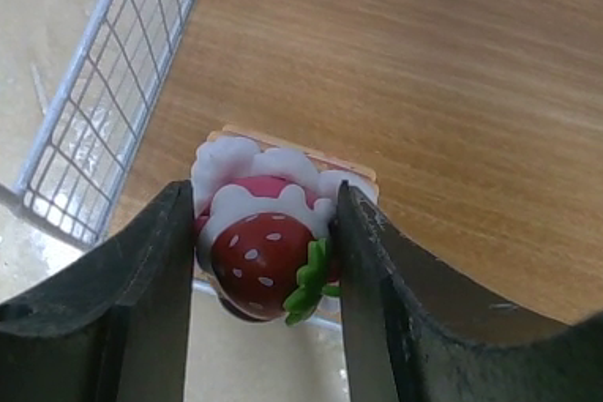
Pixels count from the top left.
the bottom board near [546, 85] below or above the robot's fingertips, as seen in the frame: above
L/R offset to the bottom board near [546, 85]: 11.0 centimeters to the right
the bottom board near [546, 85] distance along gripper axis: 8.6 centimeters
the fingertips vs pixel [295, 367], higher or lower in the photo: higher
